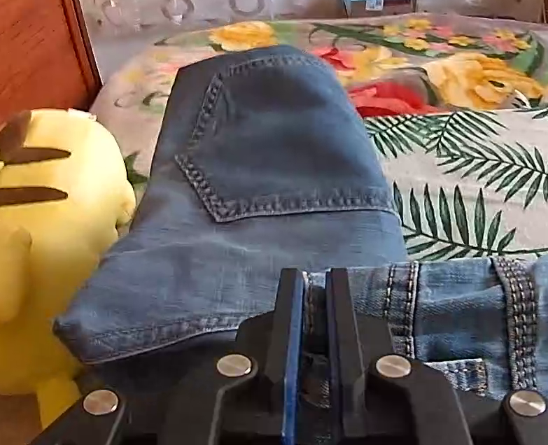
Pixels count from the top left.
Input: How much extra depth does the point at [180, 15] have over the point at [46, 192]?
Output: Something like 52 inches.
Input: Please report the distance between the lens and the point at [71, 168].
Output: It's 18 inches away.
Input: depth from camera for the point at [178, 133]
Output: About 11 inches.
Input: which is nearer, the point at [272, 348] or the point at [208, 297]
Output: The point at [272, 348] is closest.
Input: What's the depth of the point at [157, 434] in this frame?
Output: About 3 inches.
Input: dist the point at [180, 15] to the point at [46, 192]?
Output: Just about 63 inches.
